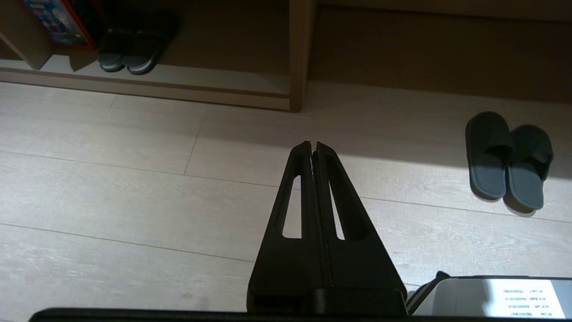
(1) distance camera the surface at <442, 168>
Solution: 0.79 metres
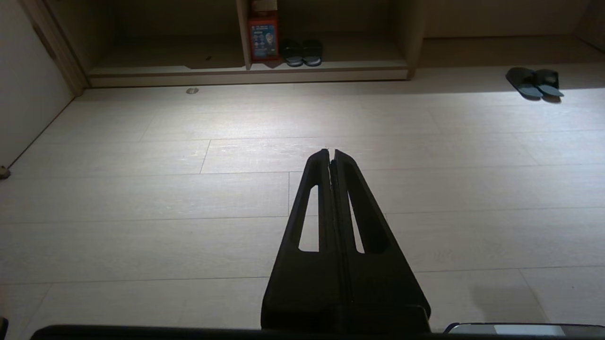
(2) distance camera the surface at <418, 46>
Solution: 1.44 metres
